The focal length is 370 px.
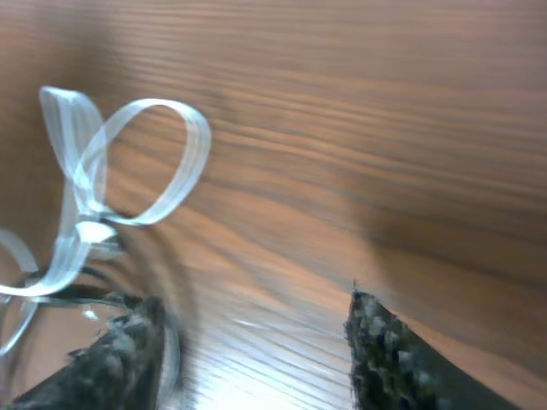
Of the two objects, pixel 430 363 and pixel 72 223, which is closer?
pixel 430 363

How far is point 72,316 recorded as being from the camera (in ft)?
0.738

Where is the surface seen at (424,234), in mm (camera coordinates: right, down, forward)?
(68, 13, 171)

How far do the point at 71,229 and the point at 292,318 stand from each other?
16.4 cm

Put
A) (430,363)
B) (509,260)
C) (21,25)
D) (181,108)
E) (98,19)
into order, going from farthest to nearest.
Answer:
(21,25), (98,19), (181,108), (509,260), (430,363)

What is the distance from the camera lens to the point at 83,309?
0.732 ft

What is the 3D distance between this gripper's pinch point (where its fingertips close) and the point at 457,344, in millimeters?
105

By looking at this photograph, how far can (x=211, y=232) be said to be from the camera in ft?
0.678

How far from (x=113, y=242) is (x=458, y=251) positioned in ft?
0.631

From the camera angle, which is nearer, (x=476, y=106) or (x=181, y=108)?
(x=476, y=106)

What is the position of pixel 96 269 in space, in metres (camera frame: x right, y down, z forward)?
(-0.113, 0.041, 0.228)

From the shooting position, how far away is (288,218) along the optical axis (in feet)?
0.637

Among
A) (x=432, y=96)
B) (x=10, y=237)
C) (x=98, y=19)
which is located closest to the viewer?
(x=432, y=96)

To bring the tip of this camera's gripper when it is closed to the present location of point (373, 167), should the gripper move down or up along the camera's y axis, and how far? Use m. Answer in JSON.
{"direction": "up", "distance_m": 0.053}

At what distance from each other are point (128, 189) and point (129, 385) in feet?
0.580

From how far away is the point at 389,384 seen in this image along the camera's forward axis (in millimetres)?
82

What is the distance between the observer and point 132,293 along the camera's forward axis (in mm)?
214

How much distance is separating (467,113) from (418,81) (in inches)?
1.13

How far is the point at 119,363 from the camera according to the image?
67mm

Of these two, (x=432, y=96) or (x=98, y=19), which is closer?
(x=432, y=96)

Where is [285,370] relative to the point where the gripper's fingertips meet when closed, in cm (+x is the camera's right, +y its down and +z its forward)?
(1.2, 4.4, 8.1)

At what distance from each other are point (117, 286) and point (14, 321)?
9.1 cm

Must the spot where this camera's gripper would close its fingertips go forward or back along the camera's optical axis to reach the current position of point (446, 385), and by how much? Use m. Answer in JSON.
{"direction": "back", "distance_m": 0.036}

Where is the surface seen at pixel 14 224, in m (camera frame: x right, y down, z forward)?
(-0.195, 0.015, 0.264)

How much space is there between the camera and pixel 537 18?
0.585ft

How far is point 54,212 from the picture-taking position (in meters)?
0.253

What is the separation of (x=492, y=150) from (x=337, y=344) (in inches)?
4.39
